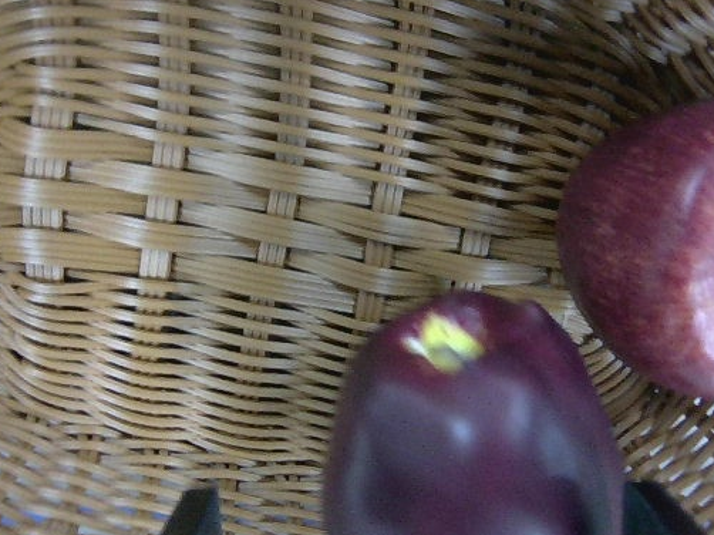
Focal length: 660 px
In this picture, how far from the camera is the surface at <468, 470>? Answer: approx. 152 mm
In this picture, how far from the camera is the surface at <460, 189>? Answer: approx. 196 mm
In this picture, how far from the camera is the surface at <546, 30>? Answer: approx. 185 mm
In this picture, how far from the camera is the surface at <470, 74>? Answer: approx. 187 mm
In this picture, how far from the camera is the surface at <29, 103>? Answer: approx. 180 mm
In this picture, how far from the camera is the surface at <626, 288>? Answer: approx. 156 mm
